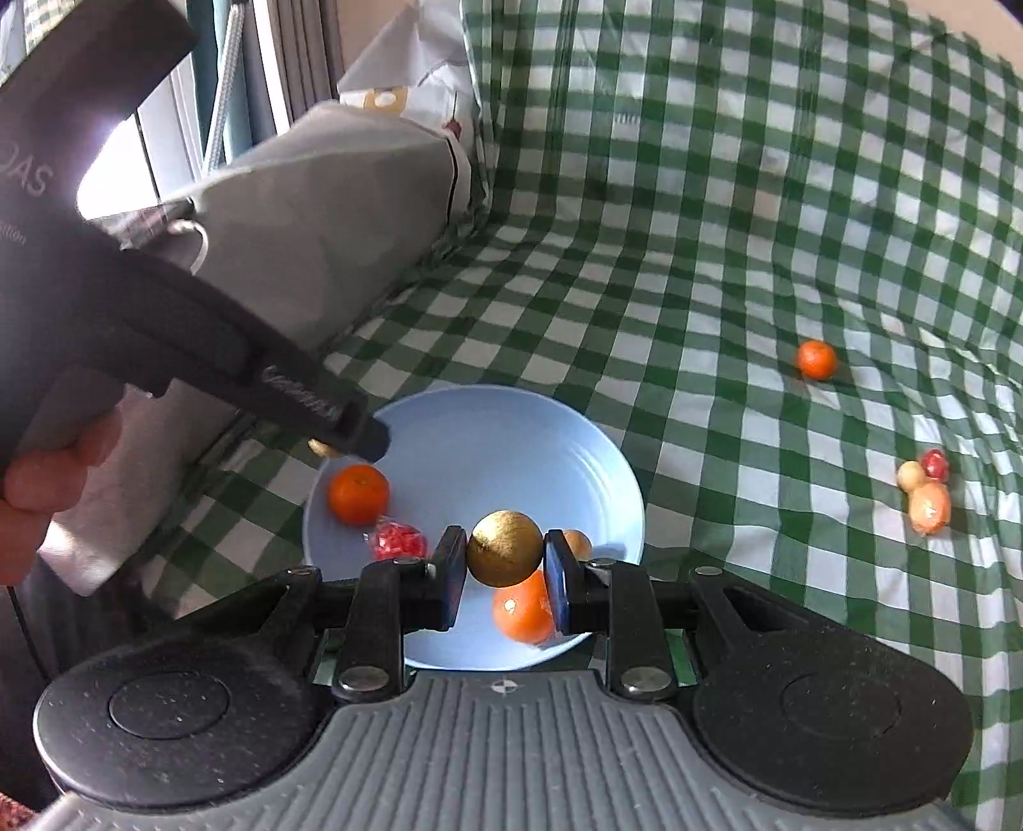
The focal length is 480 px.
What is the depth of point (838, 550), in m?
0.256
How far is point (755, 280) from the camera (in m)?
0.459
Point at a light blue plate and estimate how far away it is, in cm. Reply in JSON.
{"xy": [470, 451], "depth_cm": 31.1}
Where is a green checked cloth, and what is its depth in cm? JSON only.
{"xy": [715, 186], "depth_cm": 46.5}
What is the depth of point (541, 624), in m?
0.212
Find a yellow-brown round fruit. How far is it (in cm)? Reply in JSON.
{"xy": [506, 543], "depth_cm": 12.2}
